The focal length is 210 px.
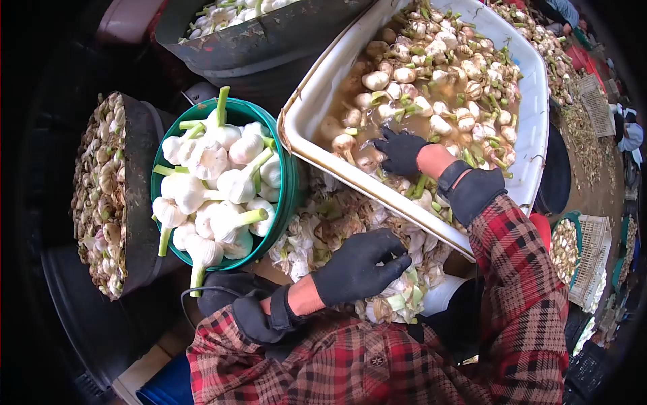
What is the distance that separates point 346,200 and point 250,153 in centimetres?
30.8

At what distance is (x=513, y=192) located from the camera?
0.335 m

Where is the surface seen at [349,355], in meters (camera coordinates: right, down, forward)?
(0.015, 0.193, 0.225)

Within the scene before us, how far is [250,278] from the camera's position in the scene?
308 millimetres

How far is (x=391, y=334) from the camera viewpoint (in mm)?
253

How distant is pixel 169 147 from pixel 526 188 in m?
0.712

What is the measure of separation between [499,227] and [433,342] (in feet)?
0.975

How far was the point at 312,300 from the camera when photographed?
0.218 meters

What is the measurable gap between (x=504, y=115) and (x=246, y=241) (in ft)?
2.186

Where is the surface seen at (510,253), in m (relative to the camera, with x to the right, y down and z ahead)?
(0.188, 0.048, 0.164)

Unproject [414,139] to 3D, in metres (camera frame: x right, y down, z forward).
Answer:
(0.140, -0.127, 0.347)

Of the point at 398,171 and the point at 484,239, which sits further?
the point at 398,171

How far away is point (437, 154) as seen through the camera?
0.920 feet

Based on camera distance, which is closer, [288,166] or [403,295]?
[288,166]

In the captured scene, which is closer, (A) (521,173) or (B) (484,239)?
(B) (484,239)

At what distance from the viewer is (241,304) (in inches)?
8.73

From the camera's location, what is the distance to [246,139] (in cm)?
26.2

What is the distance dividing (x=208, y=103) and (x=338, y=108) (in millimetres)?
260

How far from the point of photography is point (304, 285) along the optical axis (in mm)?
234

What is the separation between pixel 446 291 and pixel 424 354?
0.284m

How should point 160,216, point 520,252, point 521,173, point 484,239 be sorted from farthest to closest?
1. point 521,173
2. point 160,216
3. point 484,239
4. point 520,252

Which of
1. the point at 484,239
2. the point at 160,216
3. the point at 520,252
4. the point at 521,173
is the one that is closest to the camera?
the point at 520,252

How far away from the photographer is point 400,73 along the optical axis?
1.217ft
